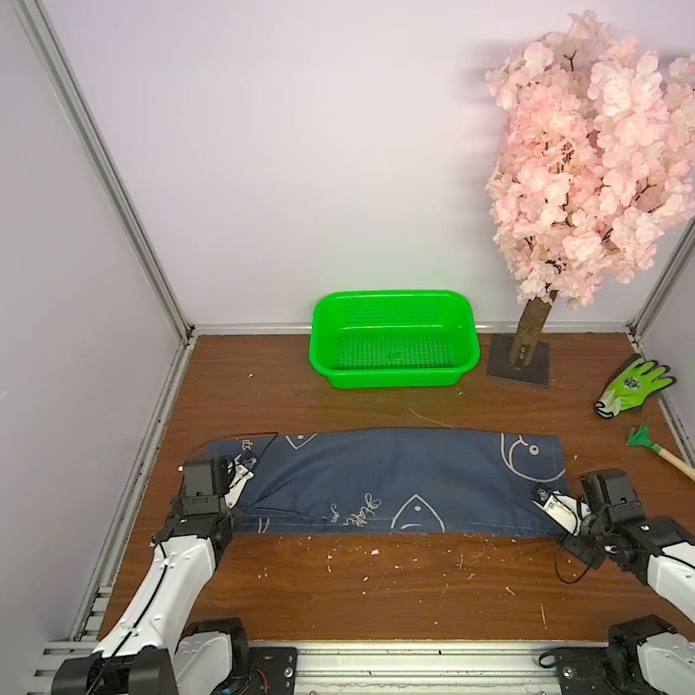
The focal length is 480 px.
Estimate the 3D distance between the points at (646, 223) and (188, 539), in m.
0.743
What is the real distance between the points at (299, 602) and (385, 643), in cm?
16.2
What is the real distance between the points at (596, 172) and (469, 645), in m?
0.764
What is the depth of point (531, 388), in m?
1.121
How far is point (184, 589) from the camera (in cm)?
52.7
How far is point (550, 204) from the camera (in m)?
0.728
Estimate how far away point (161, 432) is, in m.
1.068
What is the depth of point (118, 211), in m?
0.970
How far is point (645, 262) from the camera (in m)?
0.758
